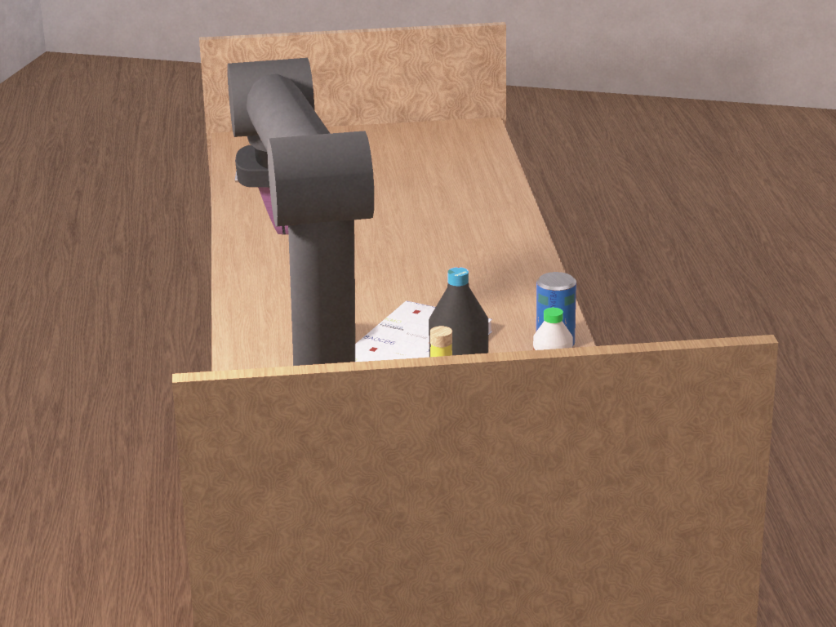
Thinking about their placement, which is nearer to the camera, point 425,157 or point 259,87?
point 259,87

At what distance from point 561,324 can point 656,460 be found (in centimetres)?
81.1

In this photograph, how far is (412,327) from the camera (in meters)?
3.10

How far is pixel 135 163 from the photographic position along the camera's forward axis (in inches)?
222.70

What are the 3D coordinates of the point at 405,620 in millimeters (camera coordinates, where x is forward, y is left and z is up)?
(2133, 15, -359)

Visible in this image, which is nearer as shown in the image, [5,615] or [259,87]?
[259,87]

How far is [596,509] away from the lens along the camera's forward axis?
82.35 inches

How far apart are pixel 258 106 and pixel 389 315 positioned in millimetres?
734

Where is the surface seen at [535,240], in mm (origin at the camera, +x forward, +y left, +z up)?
(3474, -224, 139)

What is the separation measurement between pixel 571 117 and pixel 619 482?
397.0cm

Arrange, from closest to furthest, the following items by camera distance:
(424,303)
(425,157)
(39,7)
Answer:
(424,303) → (425,157) → (39,7)

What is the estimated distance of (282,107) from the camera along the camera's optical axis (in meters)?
2.40

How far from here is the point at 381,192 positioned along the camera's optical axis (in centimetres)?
370.1

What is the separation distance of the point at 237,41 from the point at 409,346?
1.17 metres

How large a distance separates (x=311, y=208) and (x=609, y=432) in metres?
0.44

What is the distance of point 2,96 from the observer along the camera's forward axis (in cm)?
623.4

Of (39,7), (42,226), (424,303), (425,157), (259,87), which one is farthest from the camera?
(39,7)

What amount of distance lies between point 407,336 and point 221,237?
0.60 meters

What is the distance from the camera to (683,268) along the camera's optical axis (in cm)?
490.0

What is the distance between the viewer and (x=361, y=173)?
2.14 metres

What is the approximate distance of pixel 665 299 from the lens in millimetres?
4733

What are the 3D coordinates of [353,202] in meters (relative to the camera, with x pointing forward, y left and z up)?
(2.151, 0.077, 0.132)

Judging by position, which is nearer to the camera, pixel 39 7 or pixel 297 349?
pixel 297 349
